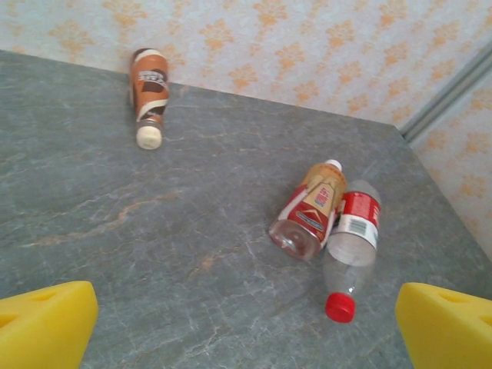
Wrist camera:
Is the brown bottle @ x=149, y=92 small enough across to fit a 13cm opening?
Yes.
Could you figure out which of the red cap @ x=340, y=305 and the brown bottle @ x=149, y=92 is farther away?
The brown bottle.
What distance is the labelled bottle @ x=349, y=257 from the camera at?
Approx. 37.8cm.
